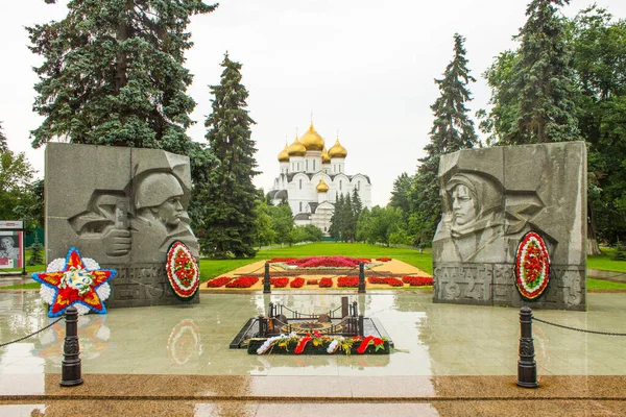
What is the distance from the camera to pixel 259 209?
2094 inches

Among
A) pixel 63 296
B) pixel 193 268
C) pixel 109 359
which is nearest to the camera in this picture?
pixel 109 359

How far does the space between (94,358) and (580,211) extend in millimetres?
11100

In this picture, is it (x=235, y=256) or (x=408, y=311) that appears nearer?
(x=408, y=311)

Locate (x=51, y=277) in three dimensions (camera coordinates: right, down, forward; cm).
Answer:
(-589, 156, 1142)

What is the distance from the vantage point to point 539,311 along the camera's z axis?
12.3 meters

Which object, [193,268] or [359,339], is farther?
[193,268]

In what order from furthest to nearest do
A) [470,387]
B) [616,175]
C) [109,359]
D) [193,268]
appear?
[616,175] > [193,268] > [109,359] > [470,387]

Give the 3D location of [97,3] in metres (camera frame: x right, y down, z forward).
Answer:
(-7.23, -6.88, 17.02)

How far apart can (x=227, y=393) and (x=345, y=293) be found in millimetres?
9901

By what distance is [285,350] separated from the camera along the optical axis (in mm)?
7969

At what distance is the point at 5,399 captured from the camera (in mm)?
6102

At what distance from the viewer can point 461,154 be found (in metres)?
13.2

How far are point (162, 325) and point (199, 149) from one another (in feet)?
31.4

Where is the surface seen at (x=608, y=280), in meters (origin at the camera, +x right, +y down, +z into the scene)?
(11.55, 2.83, 19.78)

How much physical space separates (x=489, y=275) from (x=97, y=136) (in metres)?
12.6

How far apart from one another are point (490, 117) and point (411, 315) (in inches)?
1134

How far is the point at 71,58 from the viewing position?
16.7 meters

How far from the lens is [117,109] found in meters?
17.1

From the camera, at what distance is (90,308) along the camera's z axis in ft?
39.1

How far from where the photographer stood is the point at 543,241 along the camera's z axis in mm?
12422

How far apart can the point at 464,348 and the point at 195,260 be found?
7.85 m
